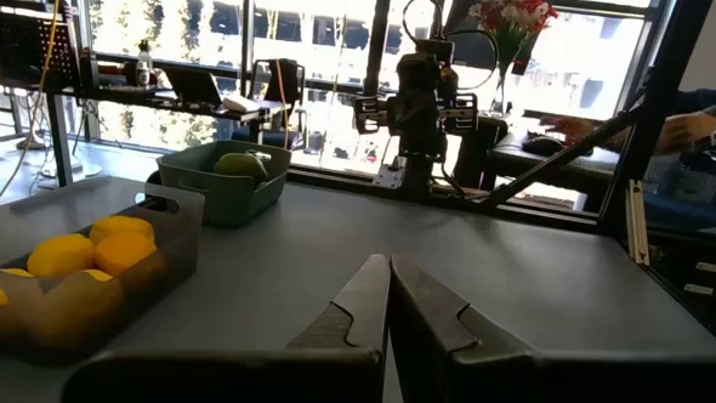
> Roughly how far is the spot at pixel (91,305) from the spot at pixel (22,266) in the actual scene, in mm?
It's about 137 mm.
> Roughly how far is the spot at pixel (145,254) from the spot at pixel (473,293) in the actual scene, in mm?
It's about 352 mm.
> Roughly how far is the spot at pixel (579,16) from the spot at pixel (72,141) in the actual scene, in mm?
It's about 4173 mm.
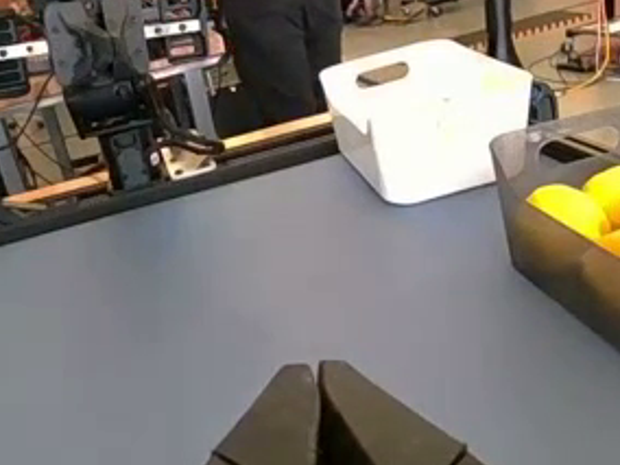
> Roughly how far is the spot at pixel (79,461) from the spot at pixel (514,289) in the actual scene, in mm?
It's about 284 mm.
> Roughly how far is the spot at pixel (422,228) from the spot at pixel (129,245) in the actual scene, in mm?
It's about 269 mm.
> Roughly how far is the spot at pixel (570,1) from the spot at pixel (511,370) in the actual scene, in mm?
It's about 4835 mm.
